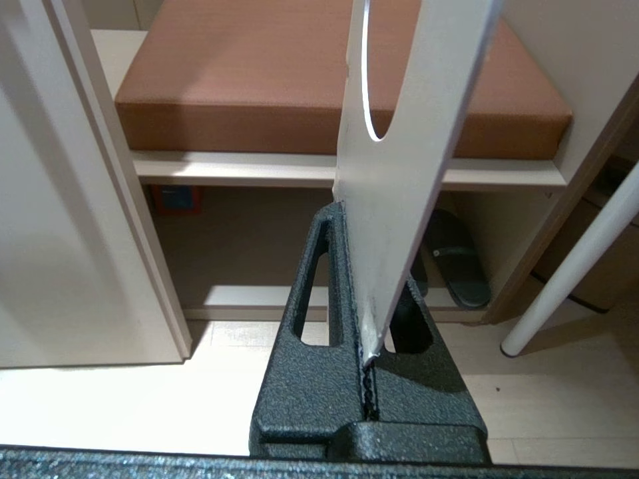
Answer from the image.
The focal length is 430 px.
Question: between point (x=321, y=197) and point (x=75, y=229) which is further from camera
Answer: point (x=321, y=197)

Question: Can you tell how far point (x=579, y=54) is from the camera?
Answer: 66.5 centimetres

Question: Point (x=520, y=256) and point (x=268, y=241): which of them is farther from the lens?
Answer: point (x=268, y=241)

Question: How far would I have to move to get from point (x=75, y=229) to point (x=502, y=216) in a straight line?
Answer: 77.9 centimetres

Question: how far is point (x=520, y=256) from point (x=571, y=122) in real life
Answer: 26.3 centimetres

Question: How far from the camera would you say point (x=502, y=216) is?
Answer: 89.4 centimetres

Question: So how far away from us is point (x=571, y=122) in this picture?
Answer: 68.1 centimetres

